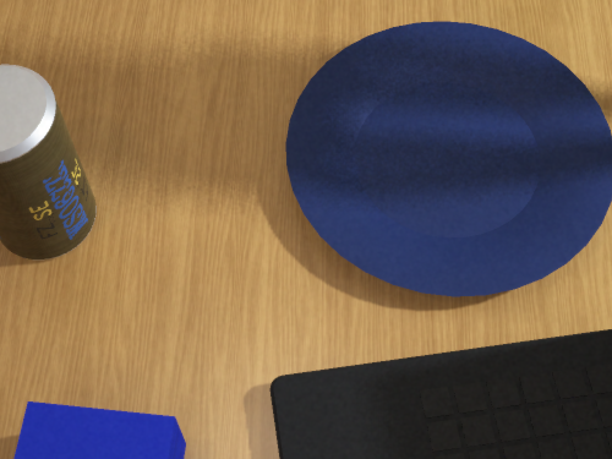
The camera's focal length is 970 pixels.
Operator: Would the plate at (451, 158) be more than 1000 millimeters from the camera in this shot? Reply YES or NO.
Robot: NO
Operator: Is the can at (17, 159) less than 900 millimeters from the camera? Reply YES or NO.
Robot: YES
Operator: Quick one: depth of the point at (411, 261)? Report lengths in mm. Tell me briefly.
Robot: The depth is 596 millimeters.
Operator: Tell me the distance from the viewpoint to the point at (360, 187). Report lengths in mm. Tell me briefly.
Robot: 628 millimeters from the camera.
